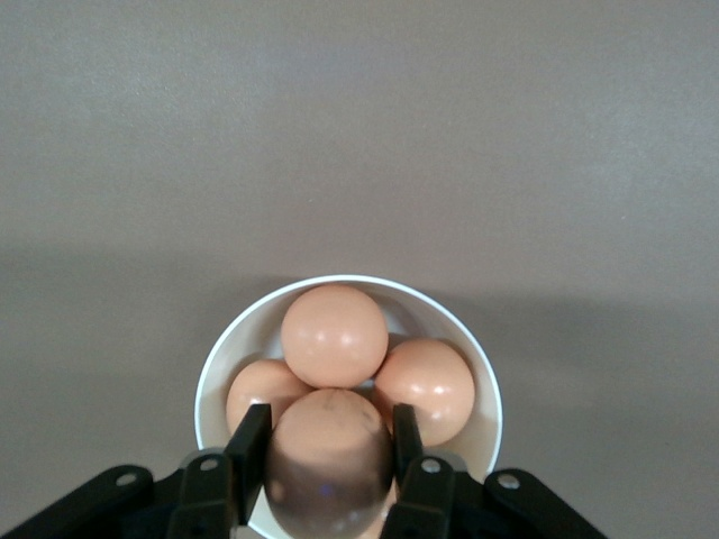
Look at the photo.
required jaw opening for the egg near [333, 334] (m):
0.039
the bowl depth (m):
0.194
dist the egg near [333, 334] to the bowl near [412, 314] (m):
0.053
